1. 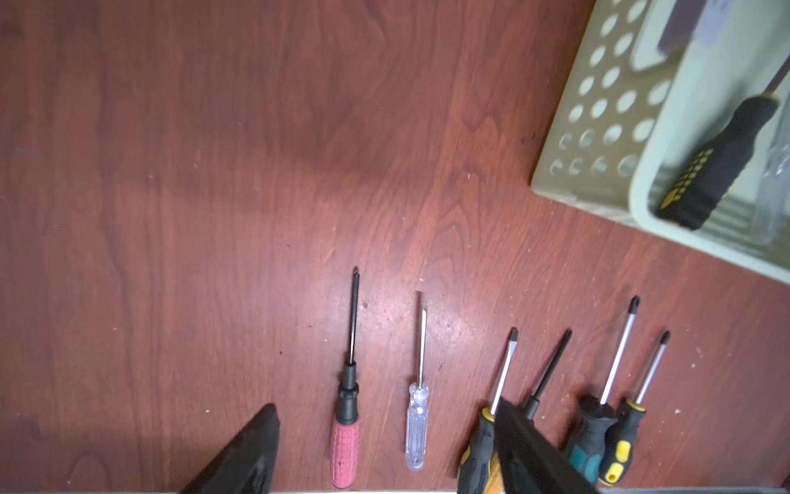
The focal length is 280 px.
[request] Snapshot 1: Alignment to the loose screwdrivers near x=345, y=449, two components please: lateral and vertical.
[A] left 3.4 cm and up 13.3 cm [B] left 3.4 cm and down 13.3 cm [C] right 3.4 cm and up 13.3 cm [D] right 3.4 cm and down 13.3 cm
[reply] [B]
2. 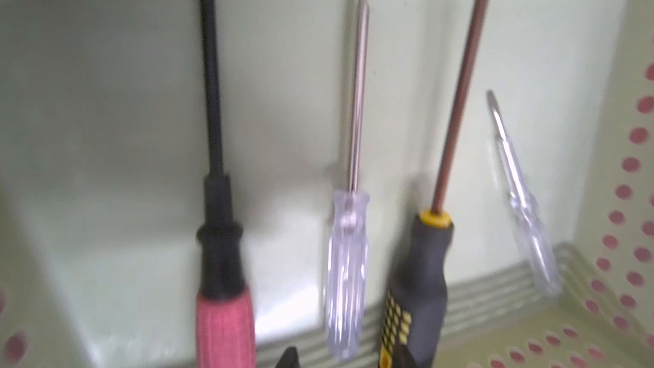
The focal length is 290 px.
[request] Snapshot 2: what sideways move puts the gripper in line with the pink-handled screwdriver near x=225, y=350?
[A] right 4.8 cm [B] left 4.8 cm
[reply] [B]
